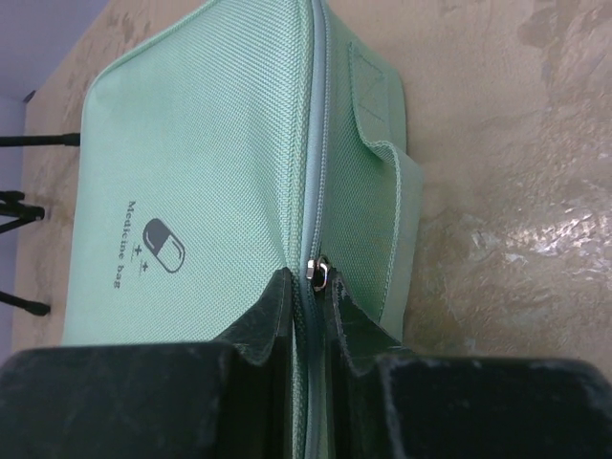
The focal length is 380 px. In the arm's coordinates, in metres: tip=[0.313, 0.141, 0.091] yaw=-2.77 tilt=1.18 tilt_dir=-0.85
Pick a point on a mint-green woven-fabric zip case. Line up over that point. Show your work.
Mint-green woven-fabric zip case: at (243, 139)
Spot straight below the gripper: (401, 286)
Offset right in the picture ≈ -0.024 m
Offset up in the picture ≈ 0.061 m
Picture right, in the arm's axes = (cos(yaw), sin(yaw)) = (cos(-2.77), sin(-2.77)) = (-0.932, -0.363)
Picture up, in the arm's axes = (-sin(yaw), cos(yaw)) = (0.363, -0.932)
Move = offset right × picture right + offset up × picture up = -0.024 × (-0.932, -0.363) + 0.061 × (0.363, -0.932) = (0.045, -0.048) m
Goal = tip + move = (0.313, 0.141) + (0.045, -0.048) = (0.358, 0.093) m
Length of the move = √(0.045² + (-0.048)²) = 0.066 m
Lined up before the move (within 0.02 m)? 0.066 ≥ 0.02, so no
